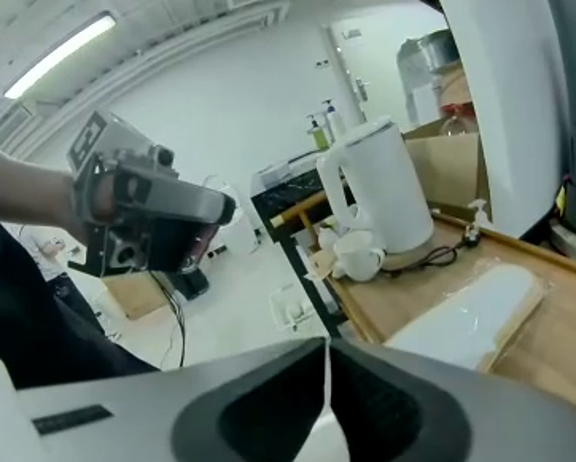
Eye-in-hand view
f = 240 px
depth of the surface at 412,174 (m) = 0.4
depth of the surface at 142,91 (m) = 2.8
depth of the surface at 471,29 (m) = 0.4
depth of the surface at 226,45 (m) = 2.7
